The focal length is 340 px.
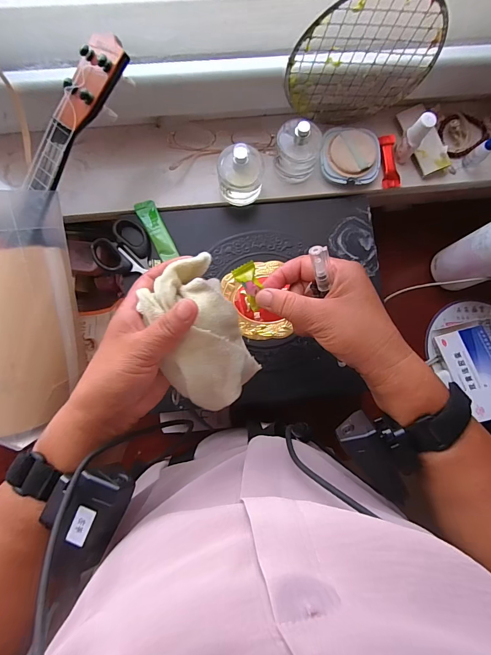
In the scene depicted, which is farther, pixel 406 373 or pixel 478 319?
pixel 478 319

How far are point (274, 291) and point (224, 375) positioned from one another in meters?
0.082

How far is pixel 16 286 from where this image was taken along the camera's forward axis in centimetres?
34.8

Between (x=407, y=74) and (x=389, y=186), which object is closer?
(x=407, y=74)

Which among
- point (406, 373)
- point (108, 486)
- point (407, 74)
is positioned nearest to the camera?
point (108, 486)

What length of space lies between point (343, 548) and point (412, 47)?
446 millimetres

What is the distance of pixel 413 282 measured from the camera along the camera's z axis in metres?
0.552

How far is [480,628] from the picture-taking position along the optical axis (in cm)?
14.6

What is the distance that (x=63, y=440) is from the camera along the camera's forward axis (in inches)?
9.96

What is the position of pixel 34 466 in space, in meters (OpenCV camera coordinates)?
(-0.149, 0.099, 0.250)

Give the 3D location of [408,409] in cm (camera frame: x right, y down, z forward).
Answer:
(12.2, 6.1, 25.7)

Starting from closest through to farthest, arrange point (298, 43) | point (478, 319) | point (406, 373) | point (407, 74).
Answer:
point (406, 373) → point (298, 43) → point (407, 74) → point (478, 319)

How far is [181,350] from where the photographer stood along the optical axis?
0.870ft

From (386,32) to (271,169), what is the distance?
168 mm

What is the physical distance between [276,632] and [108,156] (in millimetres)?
479

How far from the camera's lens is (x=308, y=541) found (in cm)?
18.1

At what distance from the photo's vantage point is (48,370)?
36.4cm

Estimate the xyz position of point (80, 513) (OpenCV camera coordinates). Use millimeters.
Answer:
(-107, 121, 230)

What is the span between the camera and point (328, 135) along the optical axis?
0.416 meters

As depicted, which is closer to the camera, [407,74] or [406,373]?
[406,373]

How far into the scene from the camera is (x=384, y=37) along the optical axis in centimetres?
32.6

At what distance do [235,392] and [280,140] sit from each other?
0.948ft

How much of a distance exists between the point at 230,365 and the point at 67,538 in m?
0.161
